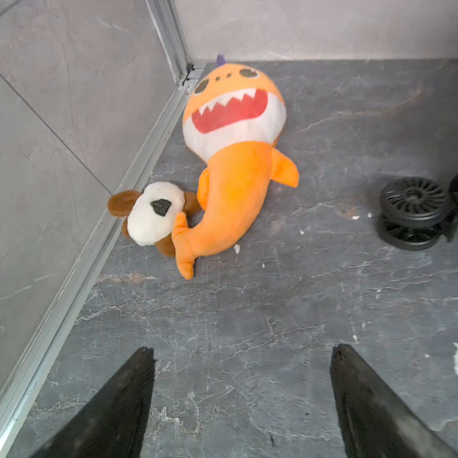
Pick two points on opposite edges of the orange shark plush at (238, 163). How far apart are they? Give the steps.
True size ≈ 18.0 cm
Edge pixels: (231, 246), (248, 66)
Size in the image = √((248 - 231)² + (246 - 66)²) = 181 px
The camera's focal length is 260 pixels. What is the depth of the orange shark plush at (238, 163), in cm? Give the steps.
Distance from the camera = focal length × true size / size in the image = 260 × 18.0 / 181 = 25.9 cm
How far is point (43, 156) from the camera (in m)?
0.299
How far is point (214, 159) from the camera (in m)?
0.262
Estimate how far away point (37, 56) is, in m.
0.278
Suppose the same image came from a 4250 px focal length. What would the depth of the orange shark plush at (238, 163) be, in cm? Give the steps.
Distance from the camera = focal length × true size / size in the image = 4250 × 18.0 / 181 = 422.7 cm
